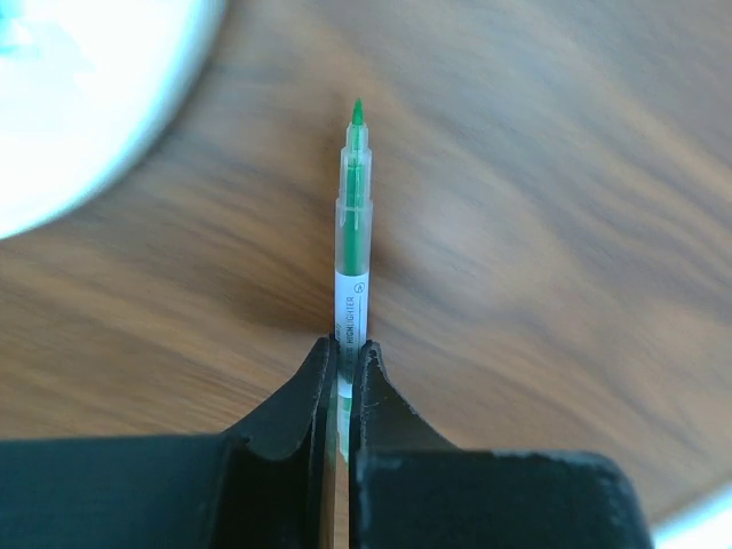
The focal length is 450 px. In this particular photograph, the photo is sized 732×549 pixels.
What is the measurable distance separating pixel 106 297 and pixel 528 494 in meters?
0.15

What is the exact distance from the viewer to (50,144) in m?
0.11

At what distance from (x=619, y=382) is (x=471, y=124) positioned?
0.12 m

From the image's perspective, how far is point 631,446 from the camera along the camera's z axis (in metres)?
0.20

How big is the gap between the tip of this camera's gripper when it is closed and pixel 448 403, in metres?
0.05

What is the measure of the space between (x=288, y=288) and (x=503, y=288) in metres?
0.07

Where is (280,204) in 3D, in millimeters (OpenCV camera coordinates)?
(-27, -22, 131)

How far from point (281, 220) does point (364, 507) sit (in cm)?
11.1

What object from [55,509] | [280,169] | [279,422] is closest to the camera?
[55,509]

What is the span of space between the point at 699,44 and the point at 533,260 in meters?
0.07

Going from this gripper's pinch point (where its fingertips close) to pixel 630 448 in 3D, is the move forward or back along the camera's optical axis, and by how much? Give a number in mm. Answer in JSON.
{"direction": "forward", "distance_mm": 52}

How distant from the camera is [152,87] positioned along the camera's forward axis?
101mm

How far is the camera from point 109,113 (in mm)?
104

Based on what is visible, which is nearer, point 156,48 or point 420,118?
point 156,48

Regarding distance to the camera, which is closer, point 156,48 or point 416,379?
point 156,48

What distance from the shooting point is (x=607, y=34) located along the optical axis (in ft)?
0.37

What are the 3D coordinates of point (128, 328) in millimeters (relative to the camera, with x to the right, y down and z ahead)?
(-83, 17, 149)

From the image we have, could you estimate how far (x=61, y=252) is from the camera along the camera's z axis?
134 millimetres

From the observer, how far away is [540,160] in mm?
129

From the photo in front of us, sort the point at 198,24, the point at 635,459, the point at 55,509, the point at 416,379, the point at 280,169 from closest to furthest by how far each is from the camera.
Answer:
1. the point at 55,509
2. the point at 198,24
3. the point at 280,169
4. the point at 416,379
5. the point at 635,459

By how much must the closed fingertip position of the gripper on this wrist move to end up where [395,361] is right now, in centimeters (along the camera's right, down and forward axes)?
(1.6, 0.6, 1.6)

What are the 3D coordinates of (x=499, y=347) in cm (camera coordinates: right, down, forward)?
(4.6, 2.5, 16.4)

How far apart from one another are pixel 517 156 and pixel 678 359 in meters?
0.11

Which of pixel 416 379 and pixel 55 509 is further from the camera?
pixel 416 379

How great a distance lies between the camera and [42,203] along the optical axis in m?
0.11

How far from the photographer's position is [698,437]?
7.82 inches

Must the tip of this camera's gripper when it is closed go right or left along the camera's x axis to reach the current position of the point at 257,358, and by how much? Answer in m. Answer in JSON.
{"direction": "left", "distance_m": 0.033}
